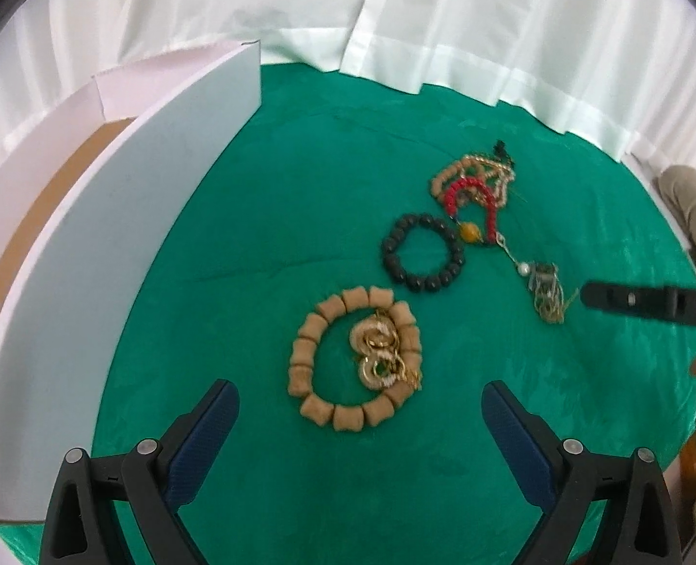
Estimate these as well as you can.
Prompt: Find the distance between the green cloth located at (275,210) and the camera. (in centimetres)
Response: 24.6 cm.

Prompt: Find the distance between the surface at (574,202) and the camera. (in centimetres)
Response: 32.0 cm.

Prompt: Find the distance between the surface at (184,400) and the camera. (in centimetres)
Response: 15.7 cm.

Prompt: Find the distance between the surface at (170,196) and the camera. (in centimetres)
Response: 21.5 cm.

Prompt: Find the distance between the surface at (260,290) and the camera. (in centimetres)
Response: 20.4 cm.

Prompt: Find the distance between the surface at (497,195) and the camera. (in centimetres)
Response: 28.9 cm.

